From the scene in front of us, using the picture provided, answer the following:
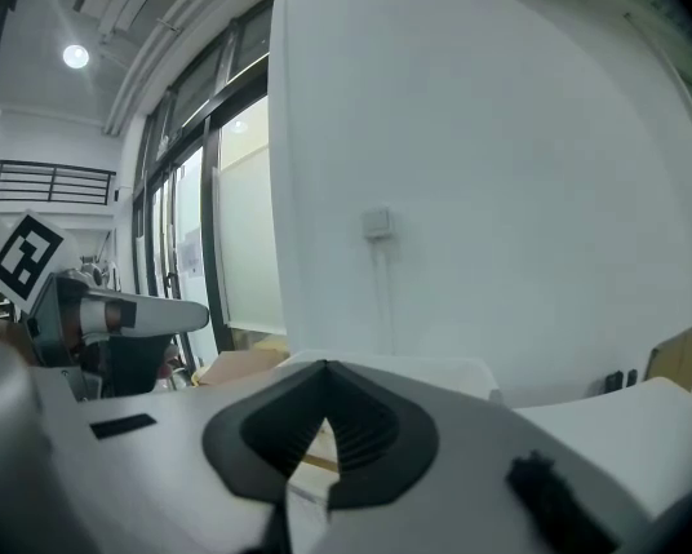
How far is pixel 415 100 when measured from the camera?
46.5cm

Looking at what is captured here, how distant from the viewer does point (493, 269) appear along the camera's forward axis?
1.507ft

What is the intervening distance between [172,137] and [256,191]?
1.762 meters

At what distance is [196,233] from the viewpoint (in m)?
1.375

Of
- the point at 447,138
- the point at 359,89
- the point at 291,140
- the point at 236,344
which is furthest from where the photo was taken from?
the point at 236,344

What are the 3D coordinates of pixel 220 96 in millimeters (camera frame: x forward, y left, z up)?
(1078, 1072, 1579)

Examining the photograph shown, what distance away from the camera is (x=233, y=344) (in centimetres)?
139.3

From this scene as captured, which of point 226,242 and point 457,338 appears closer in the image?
point 457,338

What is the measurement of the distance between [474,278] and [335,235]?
42.6 centimetres

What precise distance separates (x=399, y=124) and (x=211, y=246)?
149.8 centimetres

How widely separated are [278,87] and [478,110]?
827 mm

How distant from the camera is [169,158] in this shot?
149.0 centimetres

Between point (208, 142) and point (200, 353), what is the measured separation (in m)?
1.996

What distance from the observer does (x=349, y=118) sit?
54.6 centimetres

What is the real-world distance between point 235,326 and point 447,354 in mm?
1400

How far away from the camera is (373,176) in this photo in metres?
0.547

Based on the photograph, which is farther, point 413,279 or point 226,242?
point 226,242

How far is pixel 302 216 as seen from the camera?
25.28 inches

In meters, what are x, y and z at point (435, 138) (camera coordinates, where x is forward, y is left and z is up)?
(0.468, -0.271, 0.396)

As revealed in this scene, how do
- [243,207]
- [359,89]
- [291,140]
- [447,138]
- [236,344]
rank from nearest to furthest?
[447,138]
[359,89]
[291,140]
[243,207]
[236,344]

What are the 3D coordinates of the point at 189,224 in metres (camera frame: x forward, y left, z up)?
(1.438, 1.458, 0.480)

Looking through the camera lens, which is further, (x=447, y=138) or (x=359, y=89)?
(x=359, y=89)

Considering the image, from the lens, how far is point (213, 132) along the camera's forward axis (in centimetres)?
124.4
